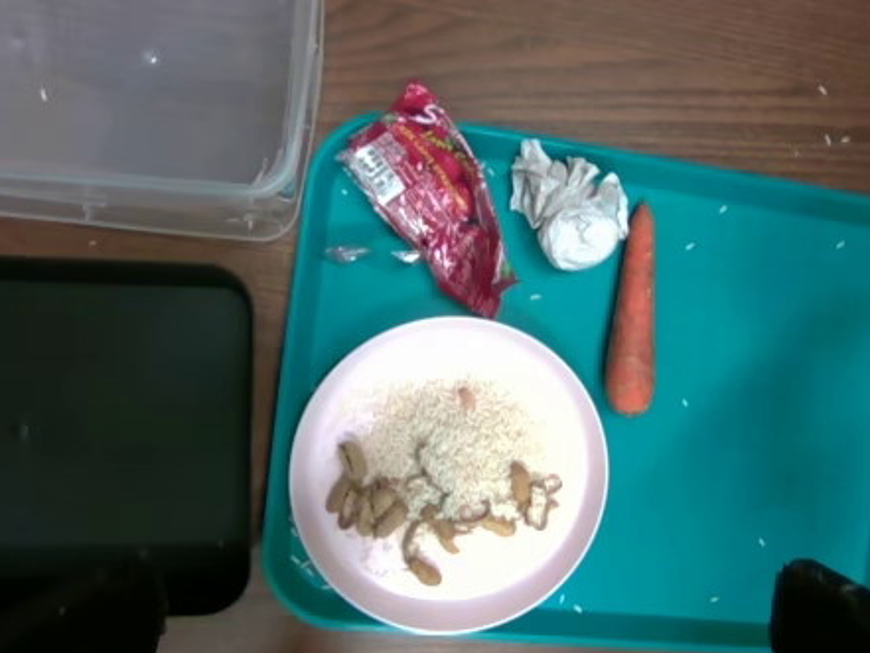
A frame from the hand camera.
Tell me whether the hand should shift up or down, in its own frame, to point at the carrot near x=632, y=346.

To aim directly at the carrot near x=632, y=346, the end effector must shift, in its own frame, down.

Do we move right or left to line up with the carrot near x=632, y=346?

That's right.

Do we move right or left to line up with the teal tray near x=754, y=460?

That's right.

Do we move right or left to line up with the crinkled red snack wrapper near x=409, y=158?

That's left.

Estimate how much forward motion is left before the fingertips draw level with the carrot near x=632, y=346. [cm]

27.5 centimeters ahead.

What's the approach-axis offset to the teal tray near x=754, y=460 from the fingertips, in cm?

Approx. 27.7 centimeters.

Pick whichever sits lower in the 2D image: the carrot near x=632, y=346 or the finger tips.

In the 2D image, the finger tips appear lower than the carrot near x=632, y=346.

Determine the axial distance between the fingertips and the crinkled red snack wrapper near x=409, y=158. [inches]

Around 12.2 inches to go.

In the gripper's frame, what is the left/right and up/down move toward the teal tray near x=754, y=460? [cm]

It's 18.8 centimeters right and 17.4 centimeters down in the gripper's frame.

